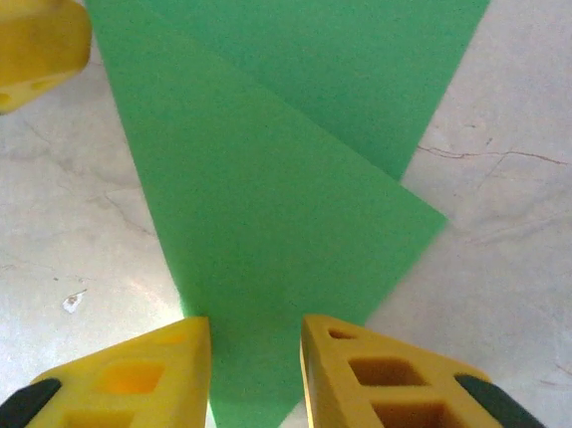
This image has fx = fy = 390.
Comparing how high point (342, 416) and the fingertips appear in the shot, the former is lower.
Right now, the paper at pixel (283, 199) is 1.5 inches from the gripper tips.
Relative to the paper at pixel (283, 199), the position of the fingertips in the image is lower.
